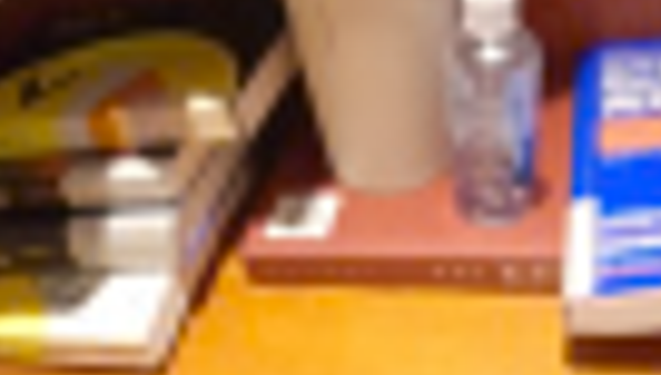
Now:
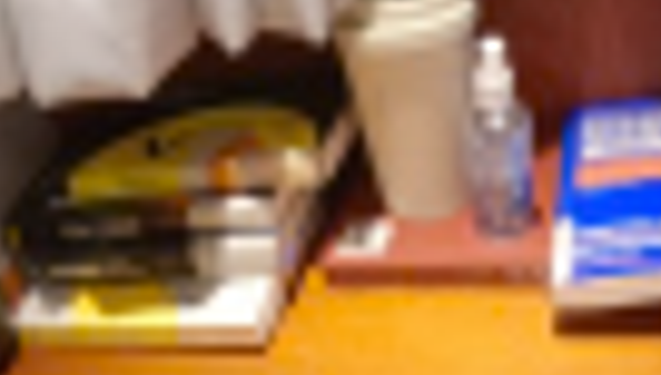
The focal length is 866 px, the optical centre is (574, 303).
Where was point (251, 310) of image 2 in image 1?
[142, 318]
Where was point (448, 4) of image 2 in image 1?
out of view
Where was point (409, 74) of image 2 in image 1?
out of view
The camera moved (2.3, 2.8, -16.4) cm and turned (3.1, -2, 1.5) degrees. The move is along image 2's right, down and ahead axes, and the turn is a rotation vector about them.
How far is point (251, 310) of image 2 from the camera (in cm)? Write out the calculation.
Match in image 1: (142, 318)
Lens distortion: too large to triangulate
Depth ≈ 53.0 cm
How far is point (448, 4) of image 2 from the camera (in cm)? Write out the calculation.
Match in image 1: out of view, so can't triangulate
Depth ≈ 50.2 cm
